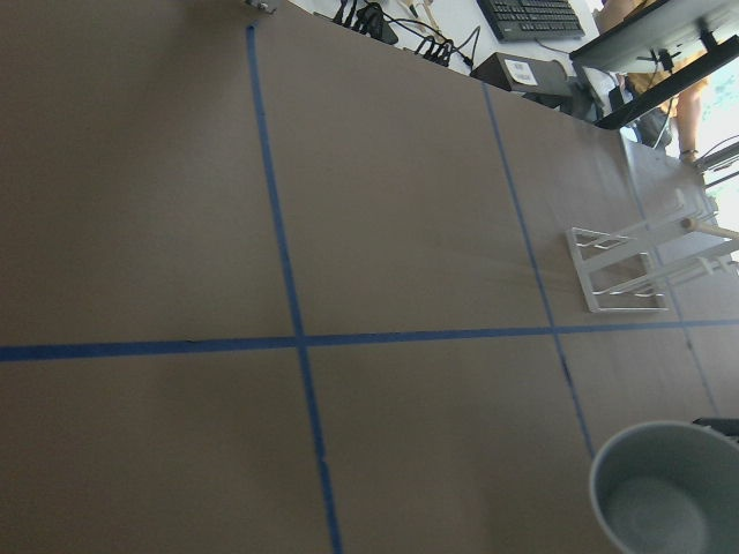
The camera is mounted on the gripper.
Of point (292, 362) and point (513, 495), the one nearer the lens is point (292, 362).
Measured from the camera, point (94, 29) is 465 mm away.
The distance from the camera to point (307, 227) is 533 mm.
The direct distance between point (94, 29) and point (307, 227) works out to 253 mm.
Of point (666, 176) and point (564, 469), the one sitting further away is point (666, 176).
The distance between the camera and point (648, 211) comes out to 1050 mm.
